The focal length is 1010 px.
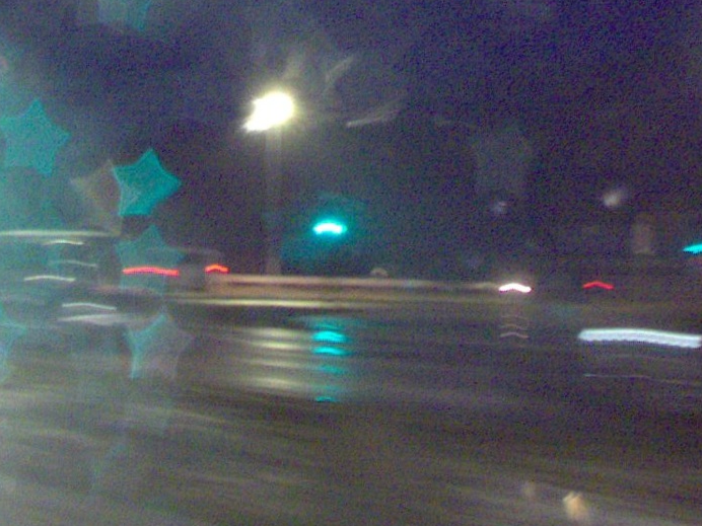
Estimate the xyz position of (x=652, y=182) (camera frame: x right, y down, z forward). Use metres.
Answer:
(9.13, -2.43, 33.03)

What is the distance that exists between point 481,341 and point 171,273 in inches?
225

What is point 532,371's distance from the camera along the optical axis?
12151 millimetres

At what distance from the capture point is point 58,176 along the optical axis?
13135mm

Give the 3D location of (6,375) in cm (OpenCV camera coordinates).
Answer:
(-362, 116, 1027)

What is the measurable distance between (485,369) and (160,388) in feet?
14.6

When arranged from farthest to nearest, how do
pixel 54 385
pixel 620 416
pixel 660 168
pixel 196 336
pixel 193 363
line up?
pixel 660 168 → pixel 196 336 → pixel 193 363 → pixel 54 385 → pixel 620 416

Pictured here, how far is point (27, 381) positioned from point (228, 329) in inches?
336

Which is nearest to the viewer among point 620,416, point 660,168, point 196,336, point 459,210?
point 620,416

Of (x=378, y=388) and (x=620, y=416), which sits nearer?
(x=620, y=416)

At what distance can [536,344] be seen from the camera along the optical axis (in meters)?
17.0

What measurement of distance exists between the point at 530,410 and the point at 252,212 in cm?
924

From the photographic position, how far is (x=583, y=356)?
14.4 m

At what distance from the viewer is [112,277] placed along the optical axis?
42.4ft

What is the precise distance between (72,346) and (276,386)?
3715 mm

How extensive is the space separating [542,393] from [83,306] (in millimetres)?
5897

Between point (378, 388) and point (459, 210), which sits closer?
point (378, 388)

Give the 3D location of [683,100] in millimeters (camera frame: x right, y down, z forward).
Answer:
(9901, -4800, 32592)

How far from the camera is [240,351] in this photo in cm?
1437

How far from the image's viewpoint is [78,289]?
42.4 feet

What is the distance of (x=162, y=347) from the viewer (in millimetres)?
14562

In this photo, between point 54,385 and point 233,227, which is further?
point 233,227

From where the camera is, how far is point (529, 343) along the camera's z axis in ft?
55.8
